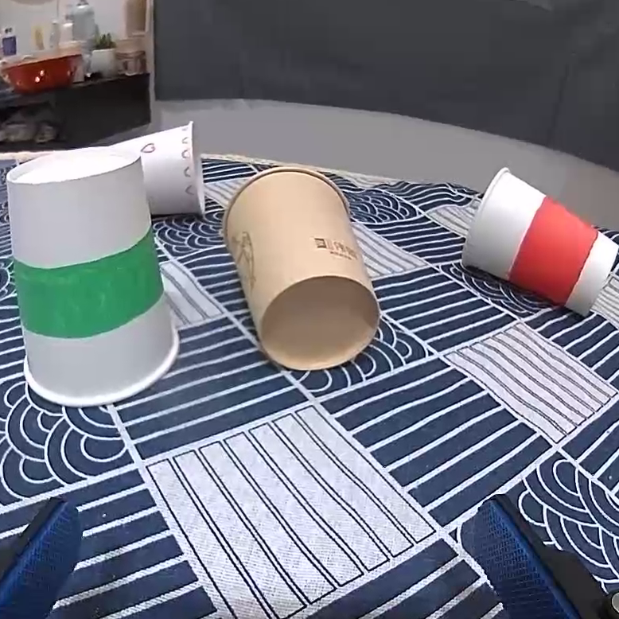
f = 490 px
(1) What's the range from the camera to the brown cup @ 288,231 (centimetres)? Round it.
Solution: 20 centimetres
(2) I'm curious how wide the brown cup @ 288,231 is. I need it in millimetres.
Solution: 51 millimetres
